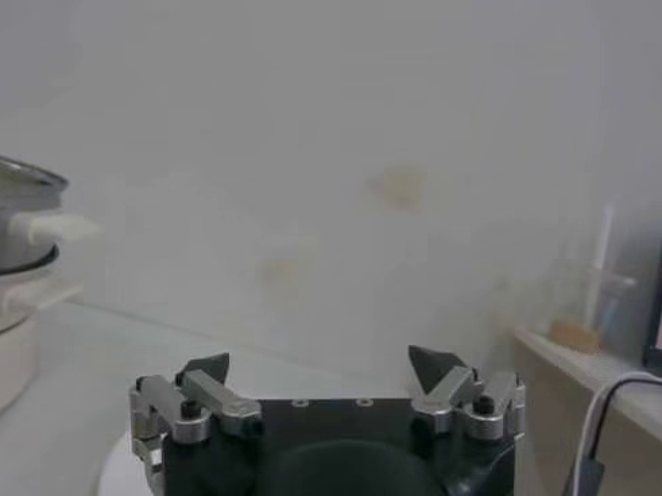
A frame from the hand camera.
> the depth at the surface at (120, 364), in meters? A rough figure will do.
Seen from the camera, the surface at (120, 364) lies at a depth of 0.55 meters.
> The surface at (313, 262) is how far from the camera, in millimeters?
The distance between the lens and the surface at (313, 262) is 726 millimeters.
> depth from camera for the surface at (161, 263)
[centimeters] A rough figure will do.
Looking through the camera, the surface at (161, 263) is about 71 centimeters away.
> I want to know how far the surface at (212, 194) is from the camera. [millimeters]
In camera coordinates, the surface at (212, 194) has a depth of 701 millimeters.
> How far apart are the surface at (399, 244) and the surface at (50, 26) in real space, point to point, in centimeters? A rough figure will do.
A straight line from the surface at (399, 244) to the surface at (50, 26) would be 64 centimeters long.
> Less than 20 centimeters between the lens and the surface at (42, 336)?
Nope
